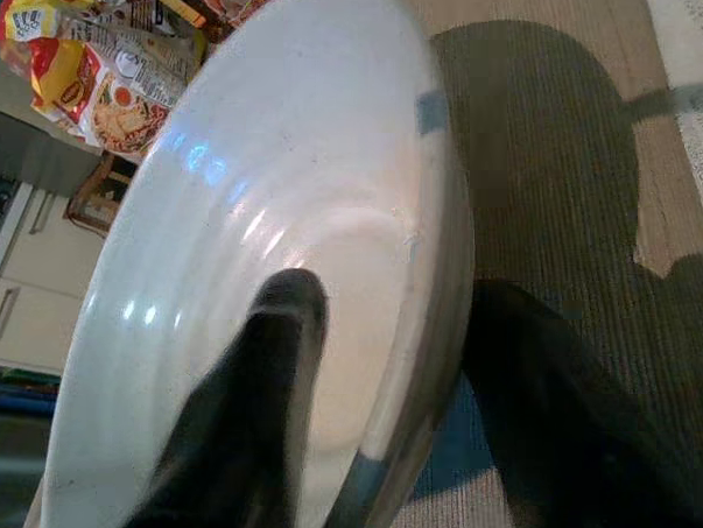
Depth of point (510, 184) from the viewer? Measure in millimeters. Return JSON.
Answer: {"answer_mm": 128}
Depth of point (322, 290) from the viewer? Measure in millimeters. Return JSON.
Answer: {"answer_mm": 106}
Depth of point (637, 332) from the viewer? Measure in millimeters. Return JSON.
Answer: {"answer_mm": 94}
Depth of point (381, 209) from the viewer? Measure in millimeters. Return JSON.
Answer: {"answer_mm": 151}
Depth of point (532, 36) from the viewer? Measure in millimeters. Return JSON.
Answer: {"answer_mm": 141}
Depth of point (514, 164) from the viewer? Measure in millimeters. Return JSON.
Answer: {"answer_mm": 129}
